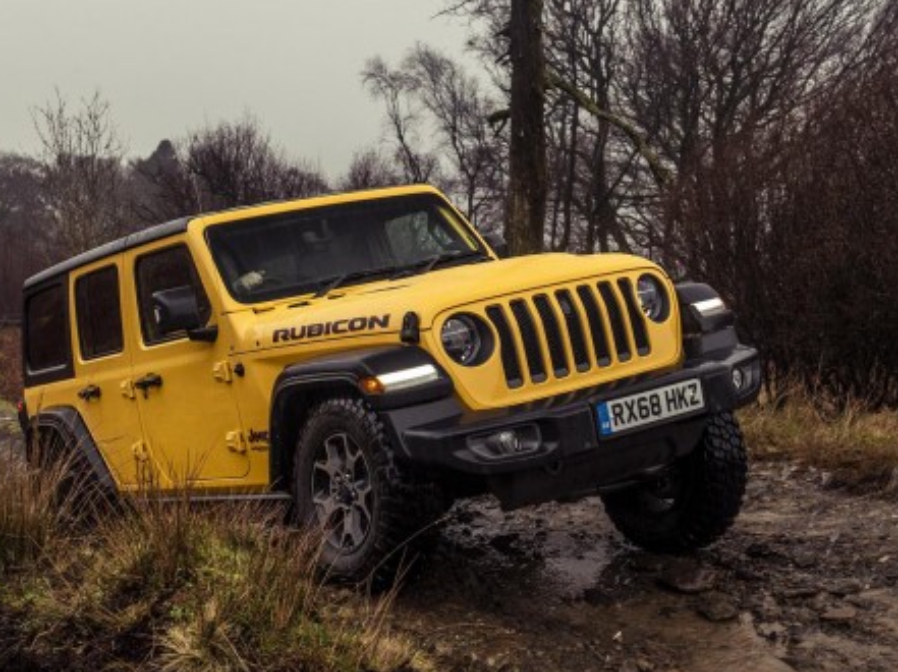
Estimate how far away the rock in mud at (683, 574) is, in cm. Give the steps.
Opposite edges: (661, 569), (715, 585)
Actual span ≈ 25.1 cm
Span in the image = √((715 - 661)² + (585 - 569)²) = 56 px
Focal length ≈ 1250 px
Depth = focal length · actual span / span in the image = 1250 · 25.1 / 56 = 560.3 cm
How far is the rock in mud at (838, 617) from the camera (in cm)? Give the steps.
Opposite edges: (818, 615), (857, 617)
Actual span ≈ 15.6 cm
Span in the image = √((857 - 818)² + (617 - 615)²) = 39 px
Depth = focal length · actual span / span in the image = 1250 · 15.6 / 39 = 500.0 cm
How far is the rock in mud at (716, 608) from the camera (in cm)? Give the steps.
Opposite edges: (693, 603), (739, 612)
Actual span ≈ 19.4 cm
Span in the image = √((739 - 693)² + (612 - 603)²) = 47 px
Depth = focal length · actual span / span in the image = 1250 · 19.4 / 47 = 516.0 cm
